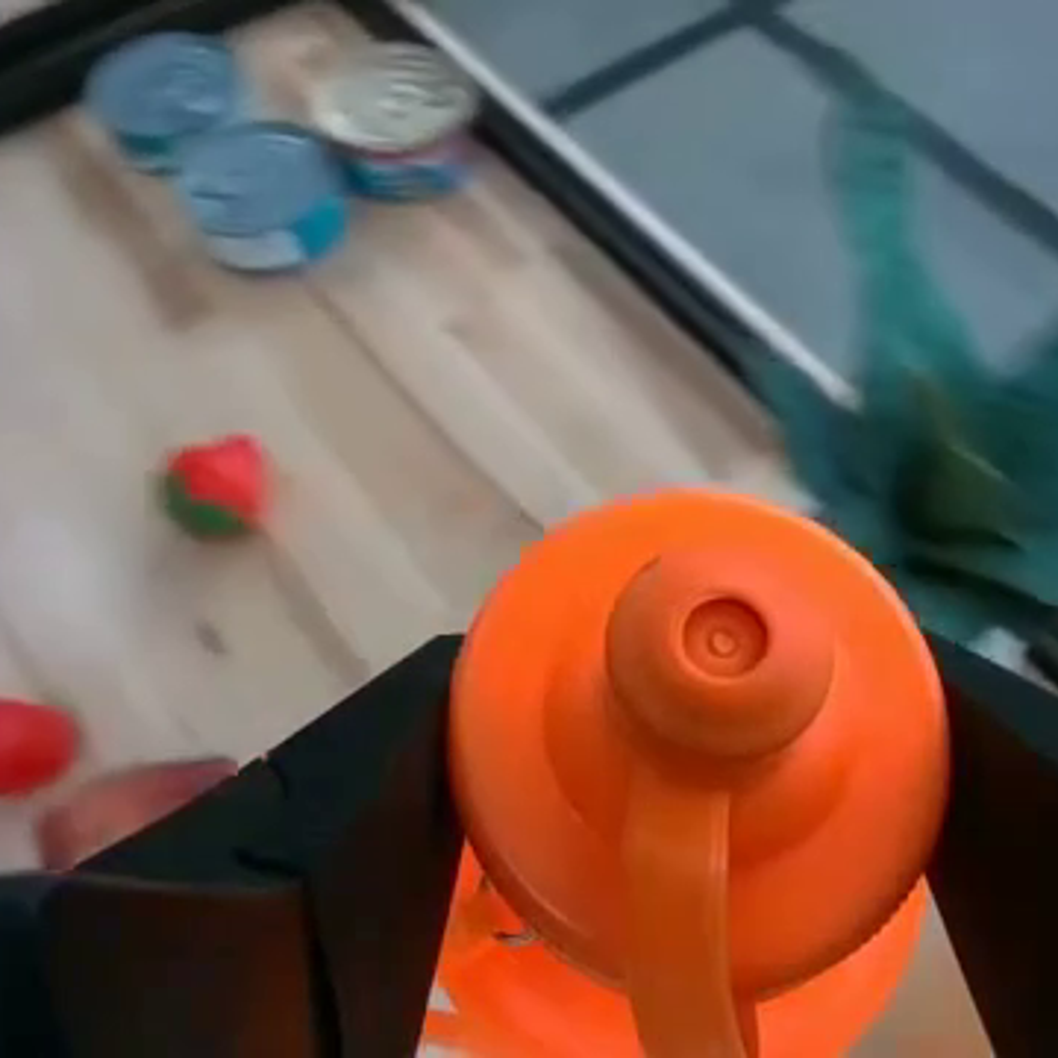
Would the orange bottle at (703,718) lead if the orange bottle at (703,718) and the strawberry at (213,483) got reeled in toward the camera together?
yes

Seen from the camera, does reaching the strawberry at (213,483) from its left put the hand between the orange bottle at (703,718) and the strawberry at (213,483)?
no

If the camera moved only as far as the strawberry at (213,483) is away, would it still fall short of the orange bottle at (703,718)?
no

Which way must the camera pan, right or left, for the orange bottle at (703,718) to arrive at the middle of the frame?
right

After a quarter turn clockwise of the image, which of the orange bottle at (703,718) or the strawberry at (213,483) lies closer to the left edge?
the orange bottle

